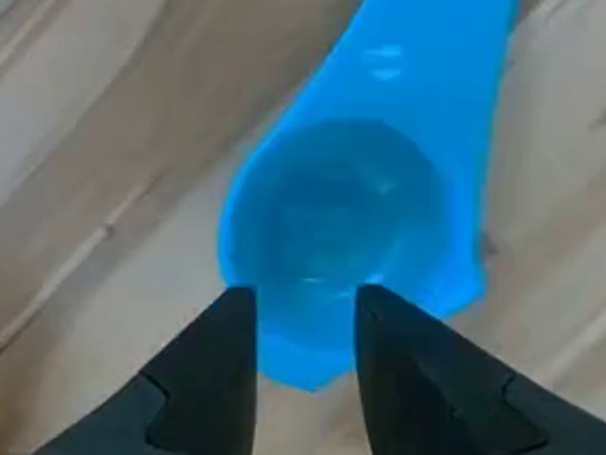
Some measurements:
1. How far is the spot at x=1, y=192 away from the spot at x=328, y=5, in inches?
4.0
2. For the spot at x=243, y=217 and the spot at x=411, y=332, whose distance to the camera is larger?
spot at x=243, y=217
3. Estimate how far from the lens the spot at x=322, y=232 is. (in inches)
6.8
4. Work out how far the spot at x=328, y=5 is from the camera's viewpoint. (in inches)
7.0
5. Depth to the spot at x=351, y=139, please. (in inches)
6.4
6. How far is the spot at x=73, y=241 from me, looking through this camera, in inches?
7.4
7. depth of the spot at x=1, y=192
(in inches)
7.2
